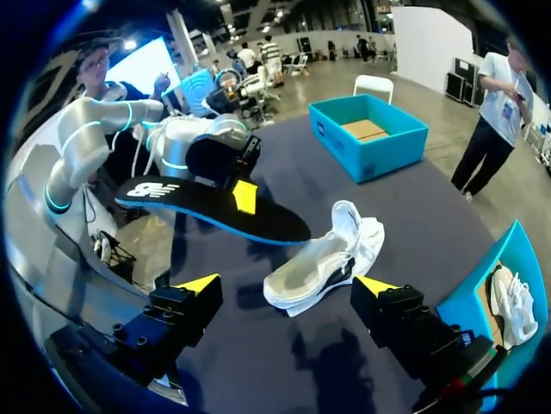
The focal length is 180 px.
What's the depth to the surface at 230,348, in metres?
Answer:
About 0.310 m.
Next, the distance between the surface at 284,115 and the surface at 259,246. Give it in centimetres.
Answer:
About 293.4 cm.
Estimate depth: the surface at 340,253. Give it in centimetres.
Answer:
About 30.4 cm.
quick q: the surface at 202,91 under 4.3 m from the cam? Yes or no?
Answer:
Yes.
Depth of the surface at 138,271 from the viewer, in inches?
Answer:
About 57.4 in.
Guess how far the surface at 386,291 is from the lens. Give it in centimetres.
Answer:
About 7.9 cm.
